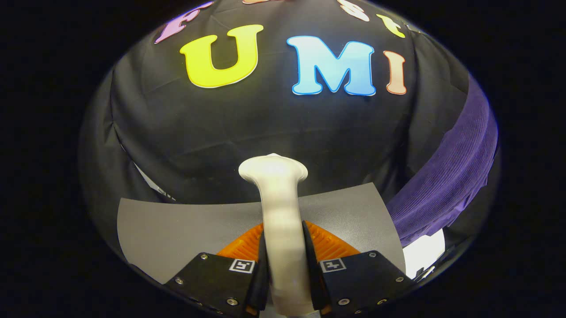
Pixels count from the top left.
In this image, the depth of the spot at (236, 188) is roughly 30.3 in.
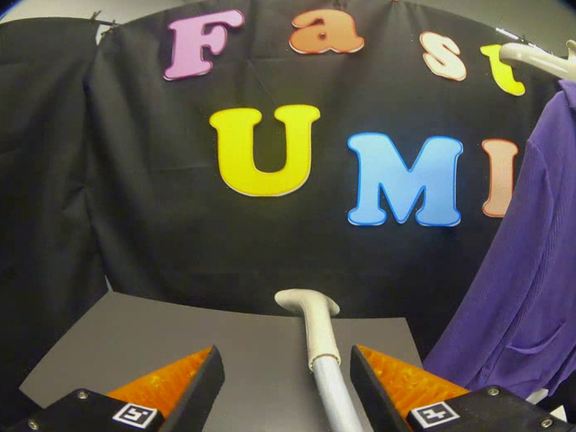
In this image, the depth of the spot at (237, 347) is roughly 12.2 in.
